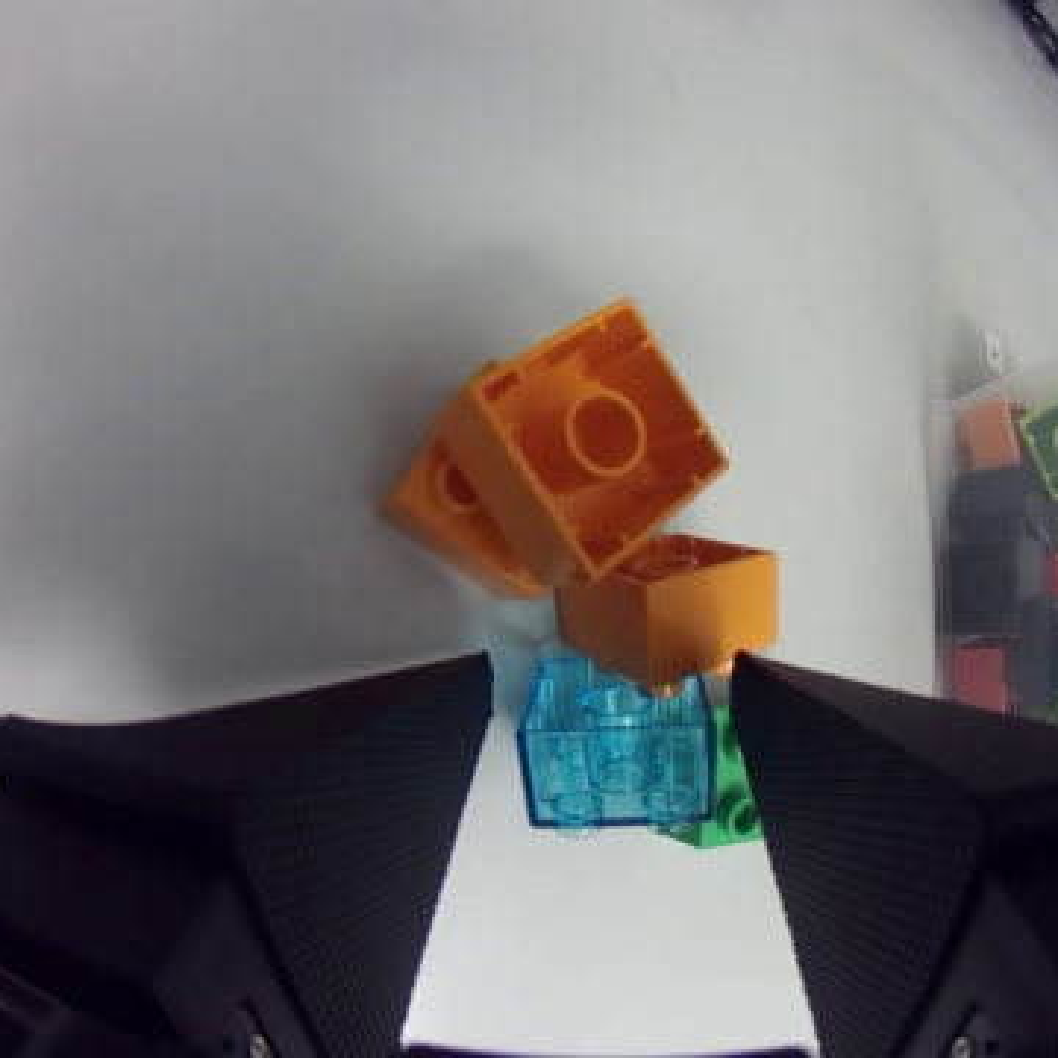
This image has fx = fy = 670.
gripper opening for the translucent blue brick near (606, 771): 4cm.
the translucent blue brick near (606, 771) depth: 11cm.
